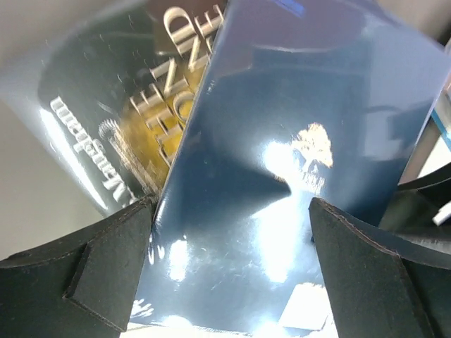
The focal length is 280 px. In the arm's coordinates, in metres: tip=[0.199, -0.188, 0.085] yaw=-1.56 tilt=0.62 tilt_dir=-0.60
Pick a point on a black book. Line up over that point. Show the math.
Black book: at (106, 92)
Going straight down, the gripper lands at: (230, 204)
Gap right in the picture: about -0.054 m
Gap up in the picture: about 0.059 m
Picture right, in the arm's axes = (cos(yaw), sin(yaw)) = (cos(-1.56), sin(-1.56)) = (0.011, -1.000)
Picture up, in the arm's axes = (-sin(yaw), cos(yaw)) = (1.000, 0.011)
Move = gap right * picture right + gap up * picture up = -0.054 * (0.011, -1.000) + 0.059 * (1.000, 0.011) = (0.058, 0.055) m
Target = tip + move = (0.199, -0.188) + (0.058, 0.055) = (0.257, -0.133) m
Length of the move = sqrt(0.058^2 + 0.055^2) = 0.080 m
Lined up already (within 0.02 m)? 0.080 >= 0.02, so no
